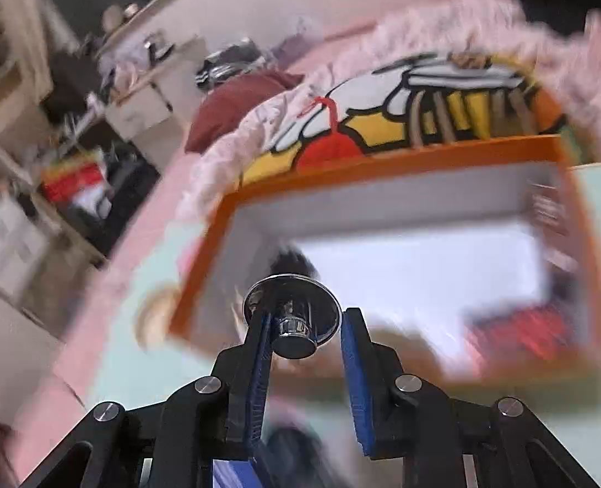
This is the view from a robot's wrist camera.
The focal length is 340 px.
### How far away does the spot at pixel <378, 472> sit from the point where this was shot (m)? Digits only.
0.141

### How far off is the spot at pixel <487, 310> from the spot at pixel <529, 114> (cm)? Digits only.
16.1

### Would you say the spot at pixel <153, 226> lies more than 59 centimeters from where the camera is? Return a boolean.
true

